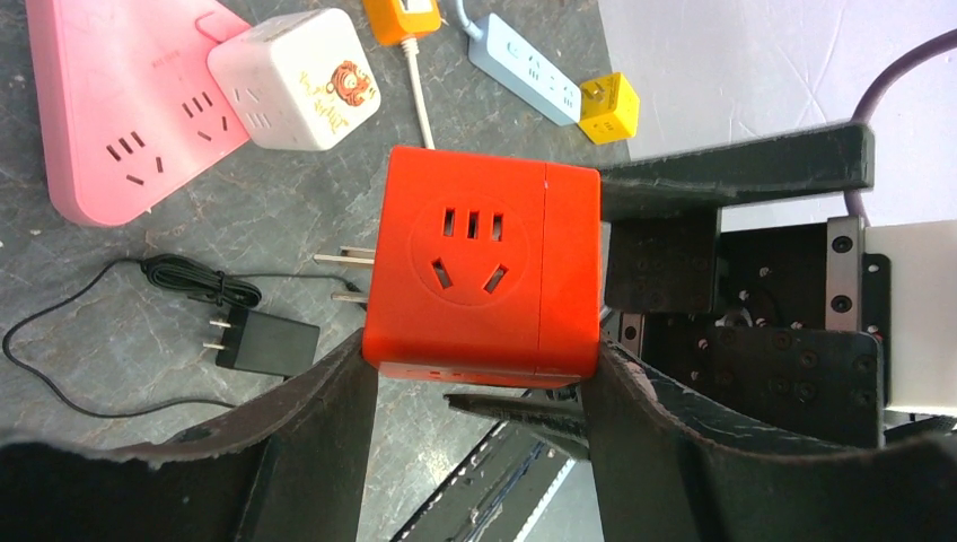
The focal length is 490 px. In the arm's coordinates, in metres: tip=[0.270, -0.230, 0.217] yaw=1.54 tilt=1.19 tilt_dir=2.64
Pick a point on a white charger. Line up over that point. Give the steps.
White charger: at (290, 72)
Spot straight below the gripper: (218, 327)
Error right in the picture ≈ -0.007 m, ignoring height (the point only appears right of the landing spot because of the viewpoint)
Error up in the picture ≈ 0.120 m
Picture right, in the arm's axes = (cos(yaw), sin(yaw)) = (cos(1.54), sin(1.54)) = (0.031, 1.000)
Picture up, in the arm's axes = (-sin(yaw), cos(yaw)) = (-1.000, 0.031)
Move = error right × picture right + error up × picture up = -0.007 × (0.031, 1.000) + 0.120 × (-1.000, 0.031) = (-0.120, -0.003) m
New position = tip + move = (0.270, -0.230) + (-0.120, -0.003) = (0.150, -0.233) m
Distance to move = √((-0.120)² + (-0.003)²) = 0.120 m
Lined up before the move (within 0.02 m)? 0.120 ≥ 0.02, so no
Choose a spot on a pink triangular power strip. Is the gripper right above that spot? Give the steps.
Pink triangular power strip: at (141, 124)
Spot straight below the gripper: (218, 327)
Error right in the picture ≈ -0.051 m
Error up in the picture ≈ 0.096 m
Picture right, in the arm's axes = (cos(yaw), sin(yaw)) = (cos(1.54), sin(1.54)) = (0.031, 1.000)
Picture up, in the arm's axes = (-sin(yaw), cos(yaw)) = (-1.000, 0.031)
Move = error right × picture right + error up × picture up = -0.051 × (0.031, 1.000) + 0.096 × (-1.000, 0.031) = (-0.098, -0.048) m
New position = tip + move = (0.270, -0.230) + (-0.098, -0.048) = (0.172, -0.278) m
Distance to move = √((-0.098)² + (-0.048)²) = 0.109 m
Lined up (within 0.02 m)? 0.109 ≥ 0.02, so no
